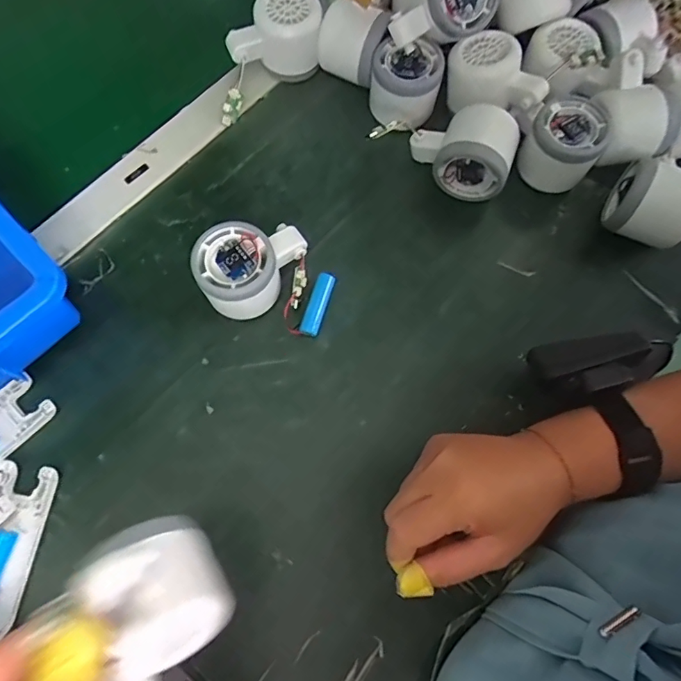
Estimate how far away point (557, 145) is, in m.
0.379
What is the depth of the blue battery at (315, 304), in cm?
37.6
